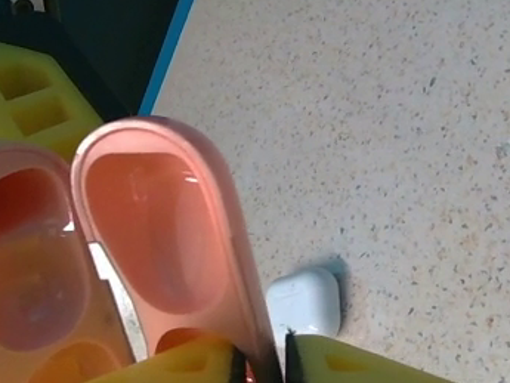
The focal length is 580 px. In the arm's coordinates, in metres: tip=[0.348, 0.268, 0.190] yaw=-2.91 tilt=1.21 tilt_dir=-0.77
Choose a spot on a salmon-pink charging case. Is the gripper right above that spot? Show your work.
Salmon-pink charging case: at (155, 198)
Spot straight below the gripper: (266, 361)
Offset right in the image ≈ 0.007 m (measured in the arm's xy plane; from this camera angle, the point appears left of the landing spot)
Offset up in the image ≈ 0.021 m
Image right, in the arm's axes = (cos(yaw), sin(yaw)) = (cos(-2.91), sin(-2.91)) = (-0.973, -0.230)
Image up, in the arm's axes = (-sin(yaw), cos(yaw)) = (0.230, -0.973)
Move = offset right · image right + offset up · image up = 0.007 · (-0.973, -0.230) + 0.021 · (0.230, -0.973) = (-0.002, -0.022) m
Goal = tip + move = (0.348, 0.268) + (-0.002, -0.022) = (0.346, 0.246) m
Length of the move = √((-0.002)² + (-0.022)²) = 0.022 m
Lined up (within 0.02 m)? 0.022 ≥ 0.02, so no
